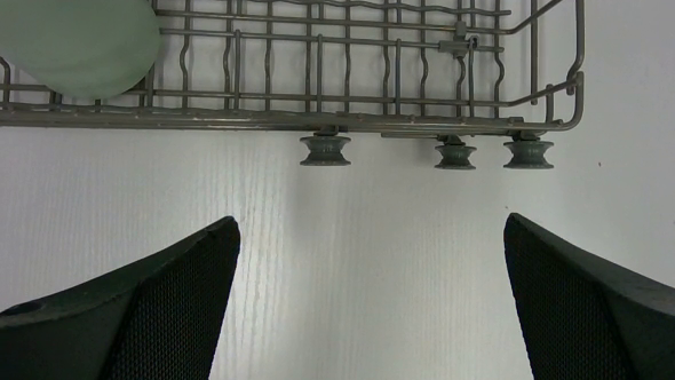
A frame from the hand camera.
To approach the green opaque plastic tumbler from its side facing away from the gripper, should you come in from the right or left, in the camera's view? left
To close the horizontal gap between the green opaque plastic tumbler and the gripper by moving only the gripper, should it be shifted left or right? left
